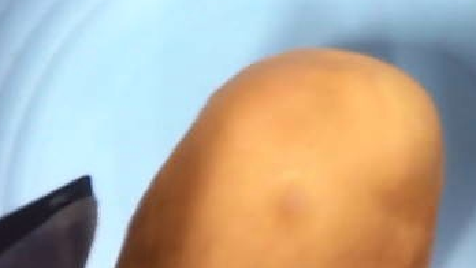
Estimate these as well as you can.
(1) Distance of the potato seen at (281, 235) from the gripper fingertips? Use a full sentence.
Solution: The gap between the jaw tips and the potato seen at (281, 235) is about 27 millimeters.
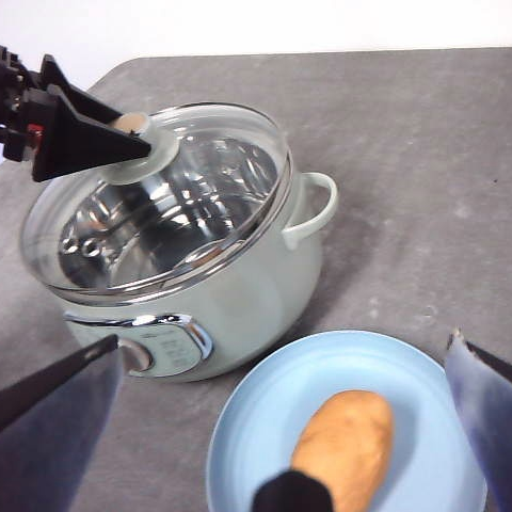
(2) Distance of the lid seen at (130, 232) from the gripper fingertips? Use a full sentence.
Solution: The gap between the jaw tips and the lid seen at (130, 232) is about 381 millimeters.
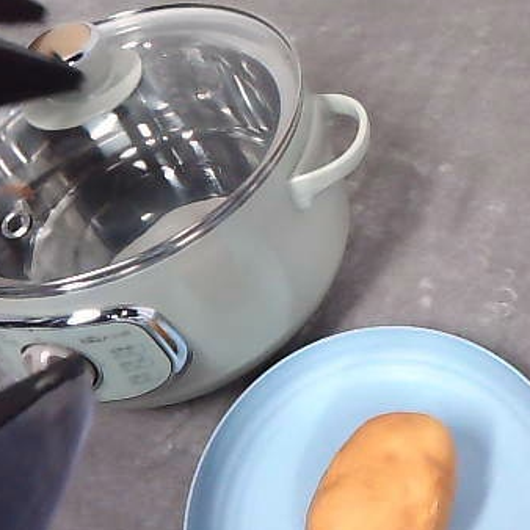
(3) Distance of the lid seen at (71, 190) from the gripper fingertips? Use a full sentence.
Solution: The gap between the jaw tips and the lid seen at (71, 190) is about 386 millimeters.
